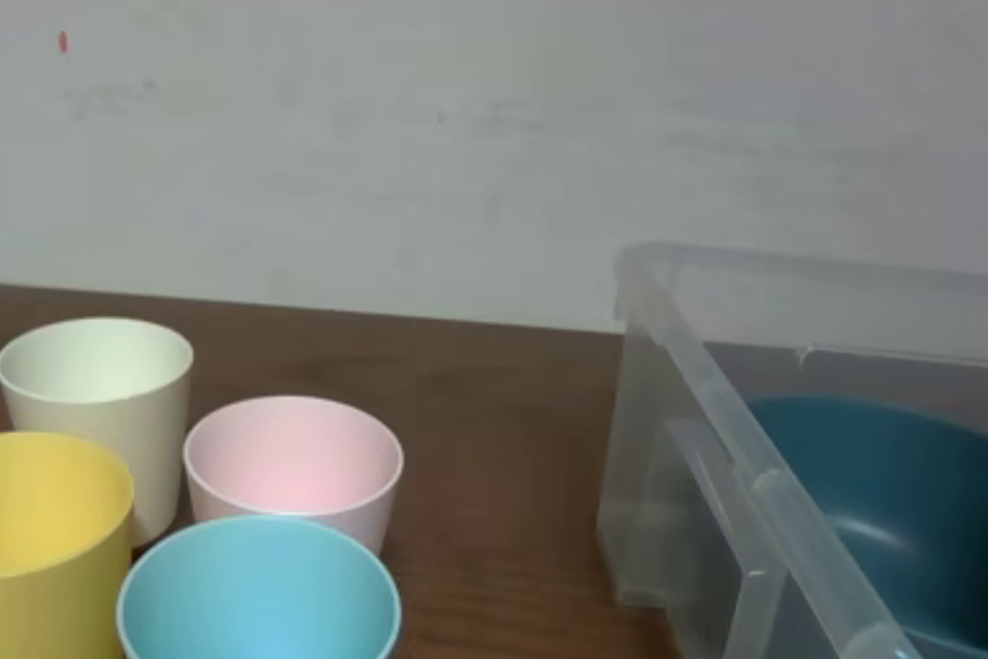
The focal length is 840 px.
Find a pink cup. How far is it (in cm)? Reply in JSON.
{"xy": [292, 456], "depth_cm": 36.9}
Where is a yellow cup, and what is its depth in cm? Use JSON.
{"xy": [1, 510], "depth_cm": 31.3}
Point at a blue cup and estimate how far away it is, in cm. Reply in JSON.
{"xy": [258, 601], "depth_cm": 27.8}
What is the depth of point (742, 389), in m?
0.381
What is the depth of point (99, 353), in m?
0.393
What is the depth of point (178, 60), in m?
0.519
